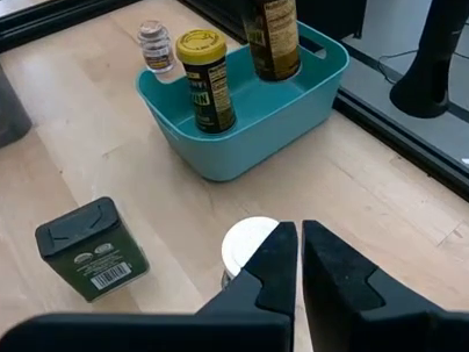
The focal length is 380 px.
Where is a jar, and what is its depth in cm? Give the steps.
Pixel: (154, 40)
Opposite edges: (148, 21), (164, 71)
Apparent size = √((164 - 148)² + (71 - 21)²) = 52 px
Actual size ≈ 6.8 cm
Distance from the camera = focal length × actual size / apparent size = 380 × 6.8 / 52 = 49.7 cm
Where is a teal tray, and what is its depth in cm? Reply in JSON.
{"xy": [271, 121], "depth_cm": 35.0}
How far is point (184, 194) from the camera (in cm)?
38.5
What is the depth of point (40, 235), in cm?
26.6
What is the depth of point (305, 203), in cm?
37.1
